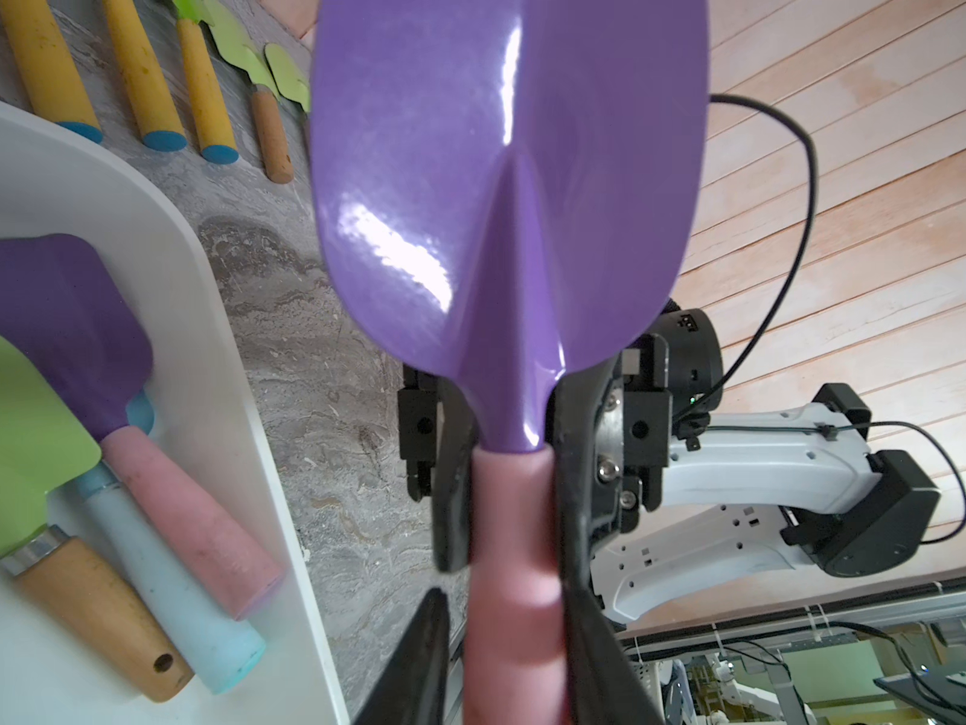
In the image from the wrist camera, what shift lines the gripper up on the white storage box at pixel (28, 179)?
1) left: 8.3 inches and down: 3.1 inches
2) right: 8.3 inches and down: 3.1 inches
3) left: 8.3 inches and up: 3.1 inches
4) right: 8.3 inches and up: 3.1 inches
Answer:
3
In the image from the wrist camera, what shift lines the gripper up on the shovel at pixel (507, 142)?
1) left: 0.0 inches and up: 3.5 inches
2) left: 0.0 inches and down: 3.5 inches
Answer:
1
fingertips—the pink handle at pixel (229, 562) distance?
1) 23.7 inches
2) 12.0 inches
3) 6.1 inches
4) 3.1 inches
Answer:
3
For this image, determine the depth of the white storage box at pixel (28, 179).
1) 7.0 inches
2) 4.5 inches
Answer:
1
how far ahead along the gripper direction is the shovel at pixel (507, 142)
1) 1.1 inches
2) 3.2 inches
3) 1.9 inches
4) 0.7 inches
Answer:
4
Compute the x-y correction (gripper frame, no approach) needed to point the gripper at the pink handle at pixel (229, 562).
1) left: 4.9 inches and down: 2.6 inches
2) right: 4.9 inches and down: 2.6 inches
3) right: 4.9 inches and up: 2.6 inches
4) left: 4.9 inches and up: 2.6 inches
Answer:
1
